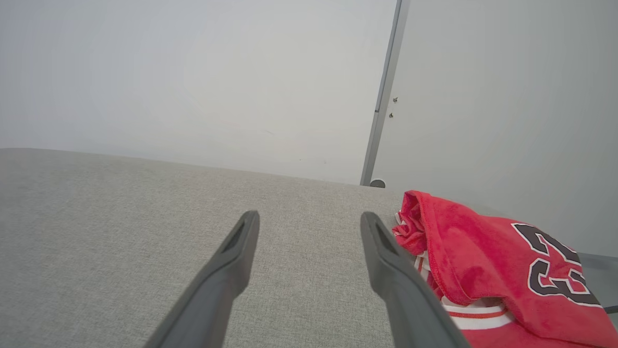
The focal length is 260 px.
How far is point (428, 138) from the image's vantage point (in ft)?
2.312

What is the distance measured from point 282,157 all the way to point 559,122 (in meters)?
0.726

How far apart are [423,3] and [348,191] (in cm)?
45.6

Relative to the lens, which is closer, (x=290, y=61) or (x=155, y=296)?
(x=155, y=296)

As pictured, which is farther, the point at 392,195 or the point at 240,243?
the point at 392,195

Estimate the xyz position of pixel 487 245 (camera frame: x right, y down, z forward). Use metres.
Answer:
(0.185, 0.074, 0.264)

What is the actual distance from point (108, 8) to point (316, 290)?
27.96 inches

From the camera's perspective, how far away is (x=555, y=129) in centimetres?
65.6

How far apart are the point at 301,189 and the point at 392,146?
1.353 feet

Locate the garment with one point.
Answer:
(495,268)

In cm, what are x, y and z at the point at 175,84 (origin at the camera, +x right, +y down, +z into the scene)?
(-31.9, -21.4, 60.6)

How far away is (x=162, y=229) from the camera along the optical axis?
29.3 centimetres

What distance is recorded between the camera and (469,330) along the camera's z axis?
0.207m

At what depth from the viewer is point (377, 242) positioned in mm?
90

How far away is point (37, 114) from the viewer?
0.686 m

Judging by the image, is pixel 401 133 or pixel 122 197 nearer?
pixel 122 197

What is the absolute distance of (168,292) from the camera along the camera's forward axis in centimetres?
22.7

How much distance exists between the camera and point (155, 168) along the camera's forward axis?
1.437ft
